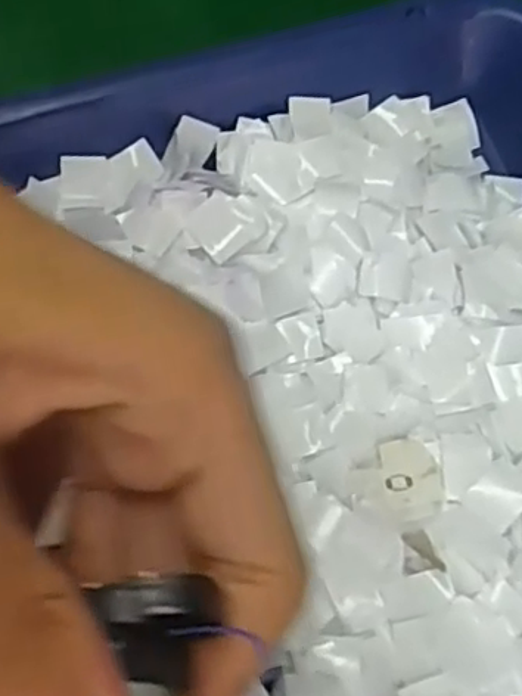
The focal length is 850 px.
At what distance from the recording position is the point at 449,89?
0.313 m

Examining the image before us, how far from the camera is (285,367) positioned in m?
0.270

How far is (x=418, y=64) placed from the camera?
305 millimetres

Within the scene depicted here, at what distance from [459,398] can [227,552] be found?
15.1cm

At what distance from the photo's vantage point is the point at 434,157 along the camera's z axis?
307 mm

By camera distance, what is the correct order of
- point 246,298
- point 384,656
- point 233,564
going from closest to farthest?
point 233,564, point 384,656, point 246,298

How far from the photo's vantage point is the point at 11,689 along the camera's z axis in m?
0.115

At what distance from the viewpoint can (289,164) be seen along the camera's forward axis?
0.945 feet

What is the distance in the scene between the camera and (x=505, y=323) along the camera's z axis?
281 millimetres

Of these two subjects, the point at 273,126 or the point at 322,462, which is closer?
the point at 322,462

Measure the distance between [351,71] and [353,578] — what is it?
0.171 metres

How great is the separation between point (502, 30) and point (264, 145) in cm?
9.6

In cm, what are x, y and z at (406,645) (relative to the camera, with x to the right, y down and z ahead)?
(3.9, 8.1, 24.5)

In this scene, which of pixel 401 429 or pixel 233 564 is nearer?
pixel 233 564

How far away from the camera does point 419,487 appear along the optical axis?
0.262 meters

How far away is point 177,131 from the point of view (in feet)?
0.944

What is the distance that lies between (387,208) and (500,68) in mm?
74

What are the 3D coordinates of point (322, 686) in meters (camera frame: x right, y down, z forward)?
(0.016, 0.089, 0.237)

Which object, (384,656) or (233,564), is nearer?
(233,564)

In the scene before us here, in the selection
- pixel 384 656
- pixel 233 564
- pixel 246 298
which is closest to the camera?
pixel 233 564

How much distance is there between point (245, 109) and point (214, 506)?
7.36 inches

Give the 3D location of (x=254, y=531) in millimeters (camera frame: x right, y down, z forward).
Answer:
(-1, 29, 142)
